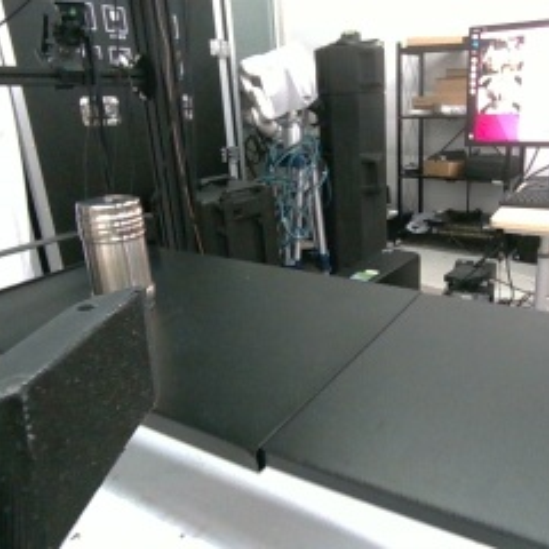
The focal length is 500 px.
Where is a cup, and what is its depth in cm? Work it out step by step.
Location: (113, 245)
Edge pixels: (86, 256), (144, 247)
Apparent size = sqrt((144 - 86)^2 + (256 - 247)^2) = 59 px
Real size: about 3.7 cm
Depth = focal length * real size / apparent size = 500 * 3.7 / 59 = 31.4 cm
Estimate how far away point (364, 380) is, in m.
0.26
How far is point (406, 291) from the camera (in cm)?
38.0
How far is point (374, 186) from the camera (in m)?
2.58
